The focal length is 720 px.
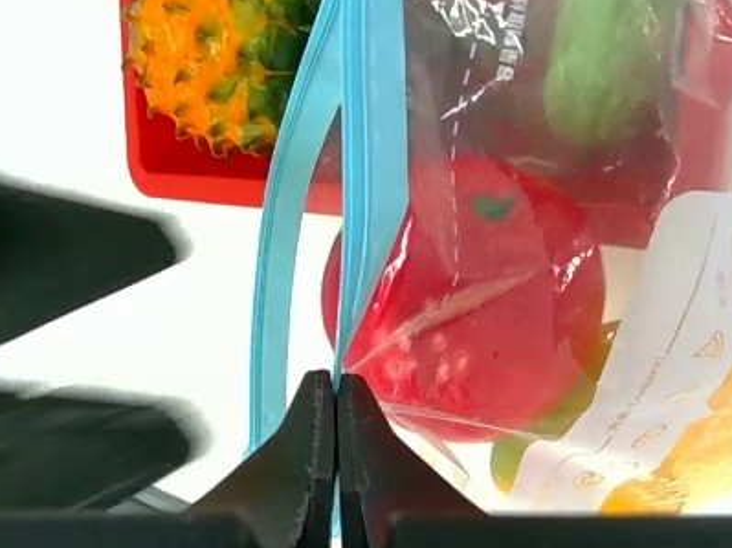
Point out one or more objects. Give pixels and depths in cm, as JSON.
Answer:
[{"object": "orange spiky fruit", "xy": [210, 30], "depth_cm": 30.3}]

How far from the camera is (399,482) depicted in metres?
0.087

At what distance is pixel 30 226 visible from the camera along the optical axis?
0.616 feet

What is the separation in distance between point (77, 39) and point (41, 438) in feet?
1.586

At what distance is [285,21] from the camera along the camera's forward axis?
30.0cm

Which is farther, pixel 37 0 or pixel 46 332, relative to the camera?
pixel 46 332

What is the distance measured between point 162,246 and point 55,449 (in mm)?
84

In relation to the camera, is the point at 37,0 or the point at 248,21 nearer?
the point at 248,21

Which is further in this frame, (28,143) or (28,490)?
(28,143)

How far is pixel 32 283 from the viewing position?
193 millimetres

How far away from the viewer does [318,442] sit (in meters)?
0.102

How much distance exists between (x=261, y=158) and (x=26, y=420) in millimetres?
239

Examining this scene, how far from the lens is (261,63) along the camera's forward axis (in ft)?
0.992

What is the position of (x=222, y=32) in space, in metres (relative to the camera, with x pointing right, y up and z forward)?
(-0.060, 0.102, 0.302)

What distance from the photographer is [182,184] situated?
36.2 cm

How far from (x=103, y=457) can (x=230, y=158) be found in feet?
0.810

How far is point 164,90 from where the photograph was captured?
33.2 centimetres

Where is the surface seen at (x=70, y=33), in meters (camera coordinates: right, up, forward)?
(-0.224, 0.182, 0.540)
